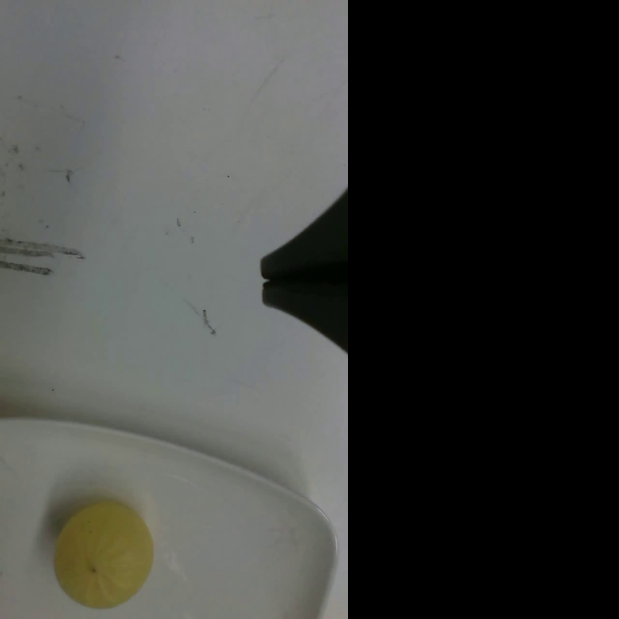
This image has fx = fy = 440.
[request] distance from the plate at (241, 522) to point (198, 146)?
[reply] 0.231 m
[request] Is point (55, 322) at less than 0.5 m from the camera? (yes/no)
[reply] yes
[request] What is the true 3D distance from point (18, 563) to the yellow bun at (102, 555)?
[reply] 0.071 m
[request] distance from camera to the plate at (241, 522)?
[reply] 0.275 m
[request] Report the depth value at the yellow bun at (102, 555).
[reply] 0.245 m
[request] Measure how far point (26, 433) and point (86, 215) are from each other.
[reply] 0.133 m
